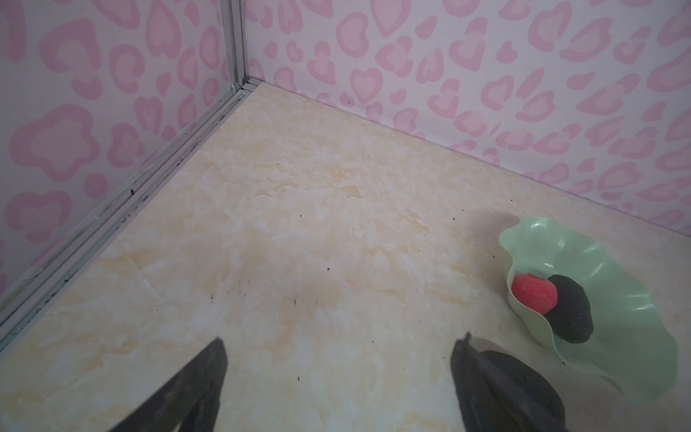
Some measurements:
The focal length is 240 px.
1. What's the horizontal offset of the red fruit from the tool tip in this view? In centimeters, please.
Right: 26.6 cm
